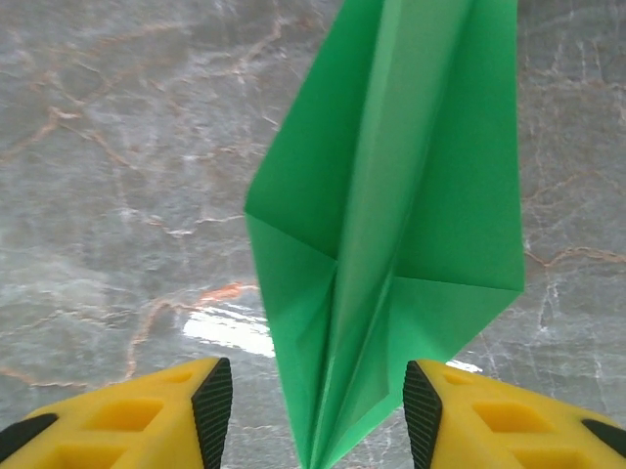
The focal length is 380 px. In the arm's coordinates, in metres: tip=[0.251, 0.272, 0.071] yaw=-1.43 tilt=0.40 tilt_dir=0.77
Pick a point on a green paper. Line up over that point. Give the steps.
Green paper: at (407, 209)
Spot straight below the gripper: (353, 302)
Offset right in the picture ≈ 0.019 m
Offset up in the picture ≈ 0.038 m
Picture right, in the arm's axes = (cos(yaw), sin(yaw)) = (cos(-1.43), sin(-1.43)) = (0.140, -0.990)
Picture up, in the arm's axes = (-sin(yaw), cos(yaw)) = (0.990, 0.140)
Move = offset right × picture right + offset up × picture up = 0.019 × (0.140, -0.990) + 0.038 × (0.990, 0.140) = (0.040, -0.013) m
New position = tip + move = (0.251, 0.272) + (0.040, -0.013) = (0.291, 0.259) m
Length of the move = √(0.040² + (-0.013)²) = 0.042 m
Lined up already (within 0.02 m)? 0.042 ≥ 0.02, so no
